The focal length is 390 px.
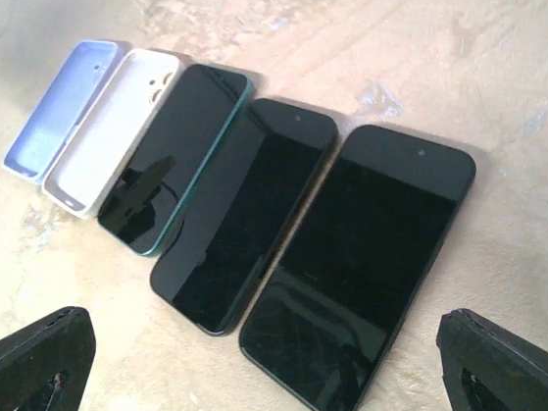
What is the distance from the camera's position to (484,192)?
19.3 centimetres

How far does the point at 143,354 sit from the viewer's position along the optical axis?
9.30 inches

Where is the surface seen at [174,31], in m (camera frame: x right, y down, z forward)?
(-0.091, -0.158, 0.343)

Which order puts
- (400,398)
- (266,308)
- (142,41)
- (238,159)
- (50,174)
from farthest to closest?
(142,41) → (50,174) → (238,159) → (266,308) → (400,398)

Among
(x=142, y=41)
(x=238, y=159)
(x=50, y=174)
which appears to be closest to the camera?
(x=238, y=159)

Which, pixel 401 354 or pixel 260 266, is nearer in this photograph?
pixel 401 354

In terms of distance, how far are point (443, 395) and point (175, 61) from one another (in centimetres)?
29.0

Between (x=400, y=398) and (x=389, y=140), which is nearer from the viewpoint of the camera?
(x=400, y=398)

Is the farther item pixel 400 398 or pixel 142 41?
pixel 142 41

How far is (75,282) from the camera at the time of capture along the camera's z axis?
280 millimetres

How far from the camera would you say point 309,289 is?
0.202 meters

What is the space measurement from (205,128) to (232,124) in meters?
0.022

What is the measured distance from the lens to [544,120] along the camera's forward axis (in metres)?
0.194

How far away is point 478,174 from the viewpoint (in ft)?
0.648

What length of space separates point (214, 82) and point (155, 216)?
0.353 ft

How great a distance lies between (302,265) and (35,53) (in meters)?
0.430

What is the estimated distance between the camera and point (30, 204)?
13.22 inches

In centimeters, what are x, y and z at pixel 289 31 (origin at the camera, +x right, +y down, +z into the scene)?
(1.2, -13.1, 28.6)

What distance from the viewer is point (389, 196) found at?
0.202 metres

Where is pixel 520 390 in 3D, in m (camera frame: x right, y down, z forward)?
(0.043, 0.032, 0.068)

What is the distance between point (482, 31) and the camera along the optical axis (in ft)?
0.735

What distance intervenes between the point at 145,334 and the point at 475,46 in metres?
0.265

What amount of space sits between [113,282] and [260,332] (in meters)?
0.123
